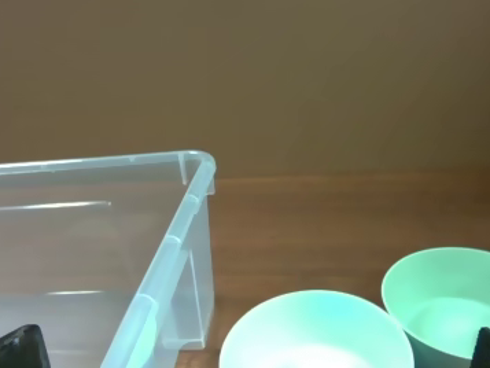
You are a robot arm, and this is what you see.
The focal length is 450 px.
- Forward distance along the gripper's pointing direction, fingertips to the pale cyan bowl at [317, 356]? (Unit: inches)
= 6.8
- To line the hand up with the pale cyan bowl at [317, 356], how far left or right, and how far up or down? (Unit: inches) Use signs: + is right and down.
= [1.3, 7.0]
